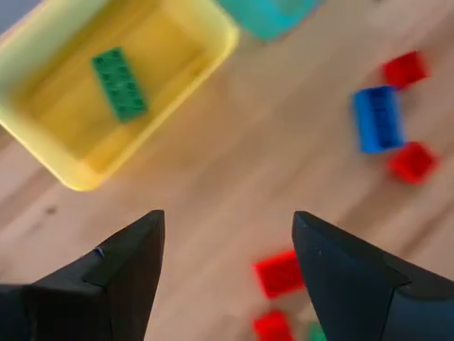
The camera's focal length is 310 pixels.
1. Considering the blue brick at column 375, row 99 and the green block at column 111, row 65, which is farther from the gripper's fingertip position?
blue brick
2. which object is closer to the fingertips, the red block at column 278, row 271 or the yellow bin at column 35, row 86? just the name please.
red block
